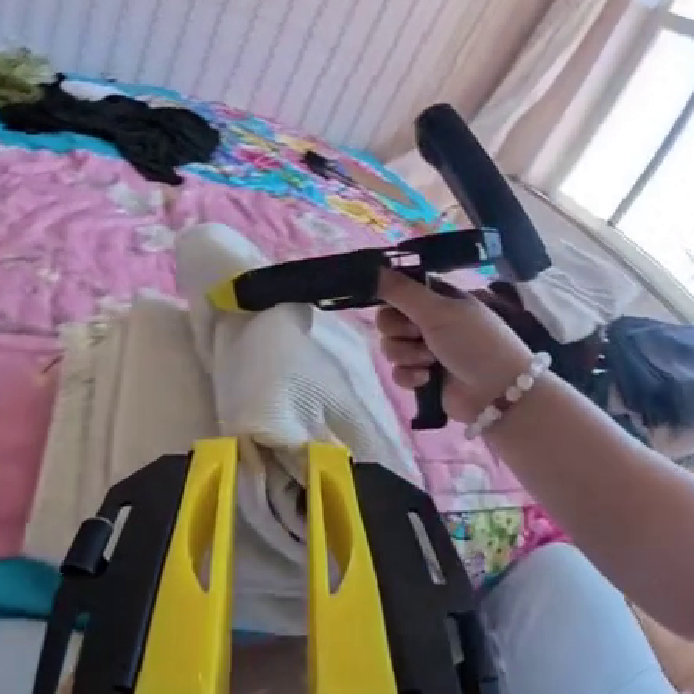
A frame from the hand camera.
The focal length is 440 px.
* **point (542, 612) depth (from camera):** 0.444 metres
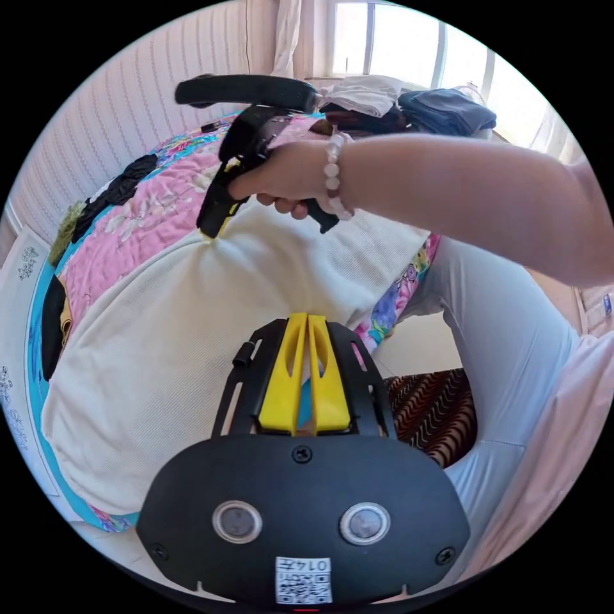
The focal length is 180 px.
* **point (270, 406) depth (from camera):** 0.065 metres
